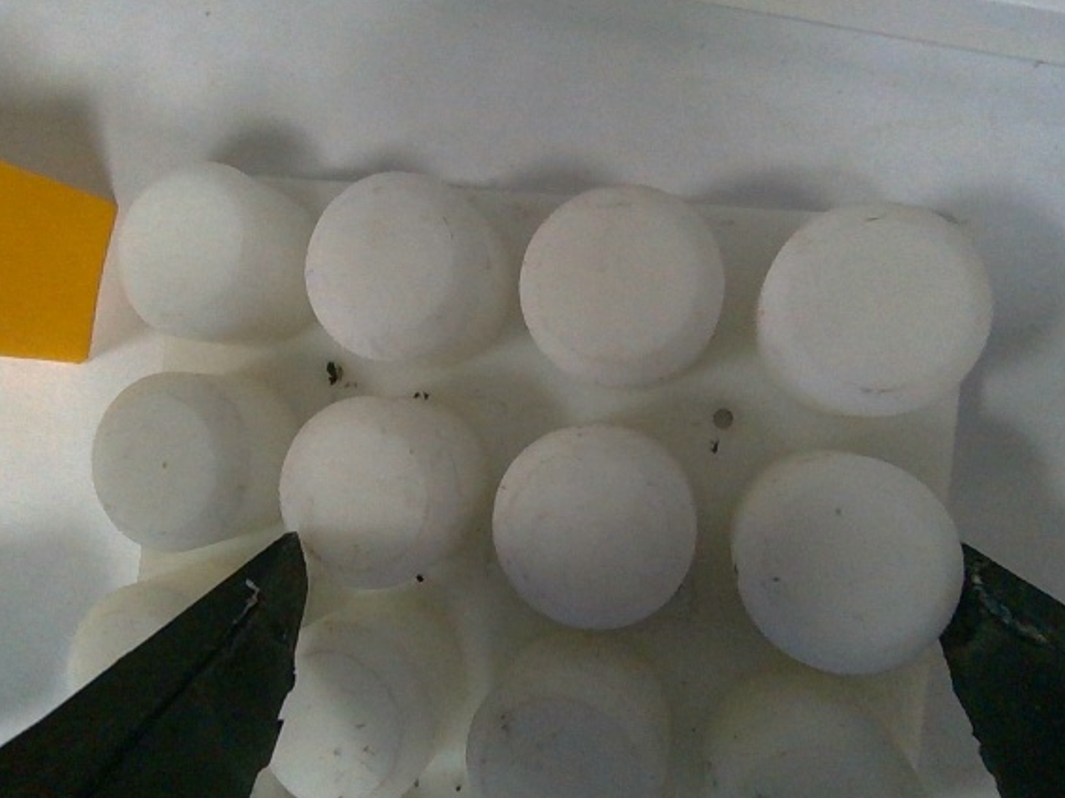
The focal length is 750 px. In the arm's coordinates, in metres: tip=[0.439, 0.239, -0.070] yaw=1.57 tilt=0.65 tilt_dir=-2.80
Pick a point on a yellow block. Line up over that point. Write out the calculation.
Yellow block: at (23, 239)
Going straight down, the gripper lands at: (598, 557)
Offset right in the picture ~ -0.094 m
Offset up in the picture ~ 0.048 m
Picture right, in the arm's axes = (cos(yaw), sin(yaw)) = (cos(1.57), sin(1.57)) = (0.001, 1.000)
Picture up, in the arm's axes = (-sin(yaw), cos(yaw)) = (-1.000, 0.001)
Move = offset right * picture right + offset up * picture up = -0.094 * (0.001, 1.000) + 0.048 * (-1.000, 0.001) = (-0.048, -0.094) m
Target = tip + move = (0.439, 0.239) + (-0.048, -0.094) = (0.391, 0.145) m
Length of the move = sqrt((-0.048)**2 + (-0.094)**2) = 0.106 m
Lined up to begin with (within 0.02 m)? 0.106 >= 0.02, so no
